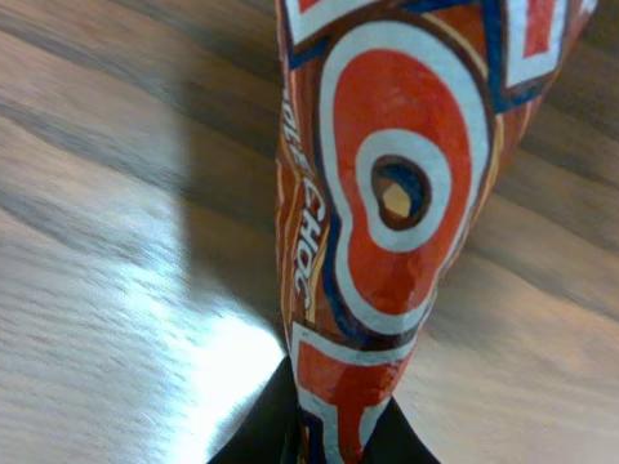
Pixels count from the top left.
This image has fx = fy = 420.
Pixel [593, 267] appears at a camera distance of 9 centimeters.
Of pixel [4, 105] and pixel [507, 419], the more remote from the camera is pixel [507, 419].
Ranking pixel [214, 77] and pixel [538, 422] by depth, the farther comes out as pixel [538, 422].
